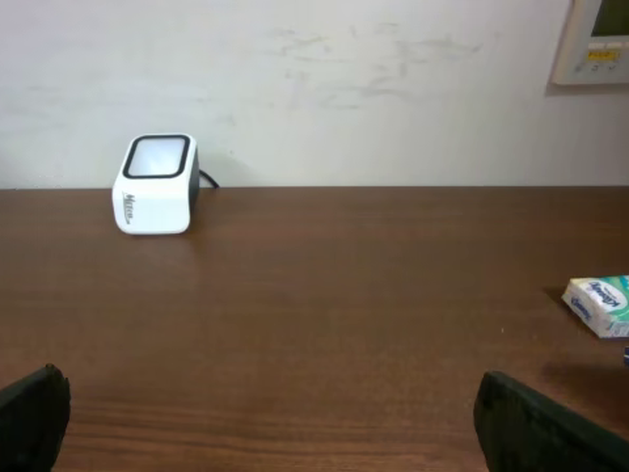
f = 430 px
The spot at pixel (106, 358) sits 12.7 in from the camera.
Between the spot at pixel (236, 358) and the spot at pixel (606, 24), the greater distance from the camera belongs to the spot at pixel (606, 24).
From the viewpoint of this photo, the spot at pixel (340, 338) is 13.9 in away.
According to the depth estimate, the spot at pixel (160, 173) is 19.1 in from the camera.
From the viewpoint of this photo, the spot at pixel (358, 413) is 11.5 in away.
